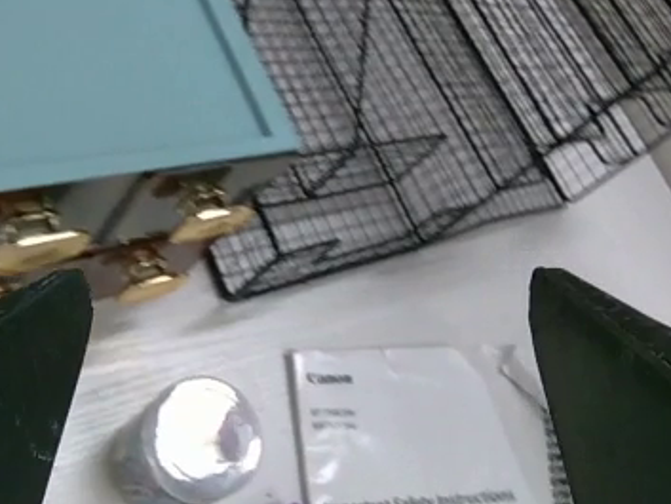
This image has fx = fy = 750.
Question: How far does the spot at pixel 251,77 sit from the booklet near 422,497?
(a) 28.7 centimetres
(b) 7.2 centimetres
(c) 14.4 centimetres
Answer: a

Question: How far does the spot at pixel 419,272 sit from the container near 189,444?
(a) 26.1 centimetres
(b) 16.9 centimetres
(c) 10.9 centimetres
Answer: a

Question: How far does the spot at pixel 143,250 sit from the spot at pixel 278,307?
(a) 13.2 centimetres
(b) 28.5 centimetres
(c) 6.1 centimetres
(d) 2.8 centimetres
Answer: a

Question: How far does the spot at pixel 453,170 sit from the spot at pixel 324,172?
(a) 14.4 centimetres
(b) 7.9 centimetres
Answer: a

